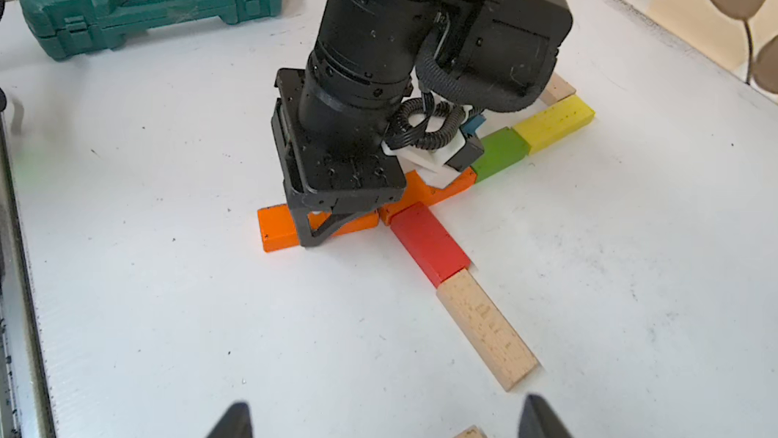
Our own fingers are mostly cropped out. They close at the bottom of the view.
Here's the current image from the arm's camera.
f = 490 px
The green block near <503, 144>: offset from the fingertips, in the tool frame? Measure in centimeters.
11.5 cm to the right / 10.7 cm down / 34.1 cm forward
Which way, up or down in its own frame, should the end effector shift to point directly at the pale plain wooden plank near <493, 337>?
down
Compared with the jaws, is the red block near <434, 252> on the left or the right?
right
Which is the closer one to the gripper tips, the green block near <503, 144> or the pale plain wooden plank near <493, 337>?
the pale plain wooden plank
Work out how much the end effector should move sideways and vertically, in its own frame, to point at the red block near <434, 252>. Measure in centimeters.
4.4 cm to the right / 14.2 cm down
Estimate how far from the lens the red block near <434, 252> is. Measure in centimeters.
37.2 cm
